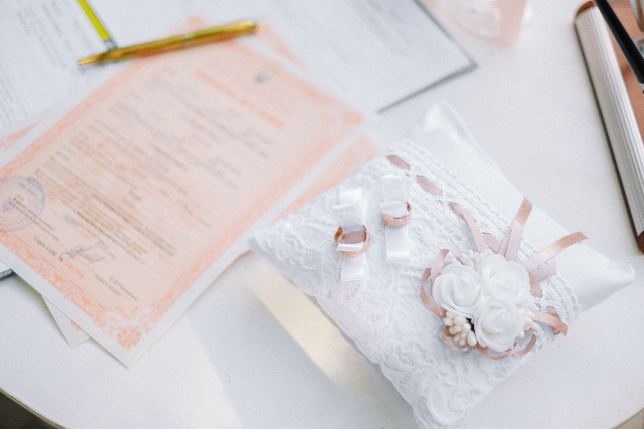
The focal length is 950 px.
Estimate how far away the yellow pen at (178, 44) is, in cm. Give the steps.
Opposite edges: (79, 63), (256, 24)
Physical size across the line of sight: about 14.0 cm
Size in pixels = sqrt((256 - 79)^2 + (63 - 24)^2) = 181 px
Depth = focal length * physical size / size in pixels = 950 * 14.0 / 181 = 73.5 cm
